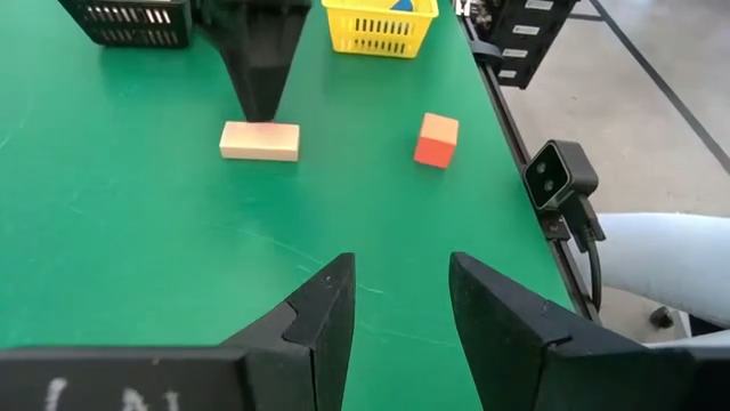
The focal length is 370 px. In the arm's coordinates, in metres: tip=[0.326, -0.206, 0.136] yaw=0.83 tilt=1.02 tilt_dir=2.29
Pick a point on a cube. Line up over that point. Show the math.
Cube: at (439, 127)
Spot straight below the gripper: (348, 382)
Gap right in the image: about 0.063 m
Gap up in the image: about 0.185 m
Image right, in the arm's axes = (cos(yaw), sin(yaw)) = (cos(0.83), sin(0.83)) = (0.675, 0.738)
Image up, in the arm's axes = (-sin(yaw), cos(yaw)) = (-0.738, 0.675)
Move = gap right * image right + gap up * image up = 0.063 * (0.675, 0.738) + 0.185 * (-0.738, 0.675) = (-0.094, 0.171) m
New position = tip + move = (0.326, -0.206) + (-0.094, 0.171) = (0.232, -0.035) m
Length of the move = sqrt((-0.094)^2 + 0.171^2) = 0.195 m
Lined up before the move (within 0.02 m)? 0.195 >= 0.02, so no
